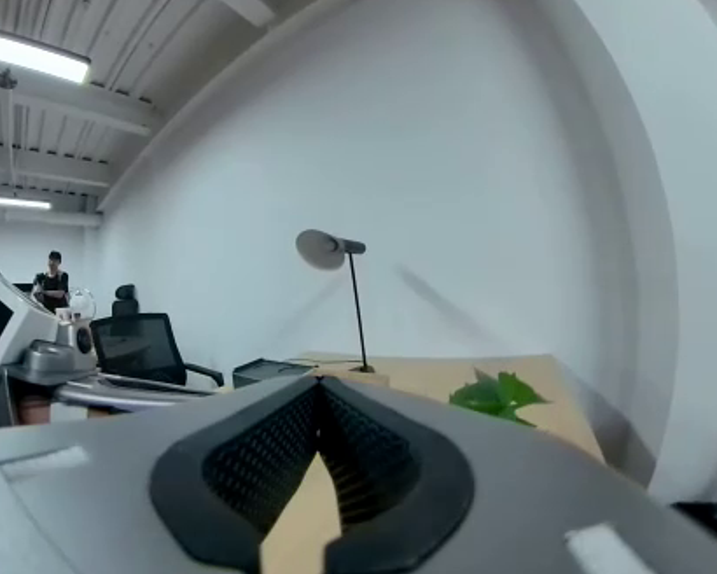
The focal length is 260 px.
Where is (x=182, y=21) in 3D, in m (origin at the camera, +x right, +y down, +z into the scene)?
(-1.170, -1.817, 1.032)

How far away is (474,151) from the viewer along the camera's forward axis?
85.1 centimetres

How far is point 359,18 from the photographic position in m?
0.940

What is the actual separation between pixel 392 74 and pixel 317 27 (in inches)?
25.47

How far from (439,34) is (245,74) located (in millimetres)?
1245

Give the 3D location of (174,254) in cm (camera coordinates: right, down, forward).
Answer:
(-146.7, -22.9, 179.5)

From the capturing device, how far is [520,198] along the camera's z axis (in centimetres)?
80.9

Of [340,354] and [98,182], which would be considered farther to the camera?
[98,182]

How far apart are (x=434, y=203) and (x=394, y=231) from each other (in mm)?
185

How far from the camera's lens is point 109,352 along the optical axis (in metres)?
0.972

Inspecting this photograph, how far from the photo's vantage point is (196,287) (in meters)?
1.659

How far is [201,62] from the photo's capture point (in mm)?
1378

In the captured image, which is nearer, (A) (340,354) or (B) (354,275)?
(B) (354,275)

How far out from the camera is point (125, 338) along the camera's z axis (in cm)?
107.4

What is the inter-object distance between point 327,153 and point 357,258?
507 mm

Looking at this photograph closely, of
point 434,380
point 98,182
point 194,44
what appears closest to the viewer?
point 434,380

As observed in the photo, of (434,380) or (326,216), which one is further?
(326,216)

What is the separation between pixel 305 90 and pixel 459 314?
1281 mm

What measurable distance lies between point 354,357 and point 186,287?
56.67 inches

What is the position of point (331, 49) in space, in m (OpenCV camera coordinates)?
(-0.104, -1.199, 1.029)

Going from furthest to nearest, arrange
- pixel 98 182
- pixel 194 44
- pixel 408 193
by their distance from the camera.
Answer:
pixel 98 182 → pixel 194 44 → pixel 408 193

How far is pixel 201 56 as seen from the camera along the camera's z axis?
4.515 ft

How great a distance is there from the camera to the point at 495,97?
0.783 meters
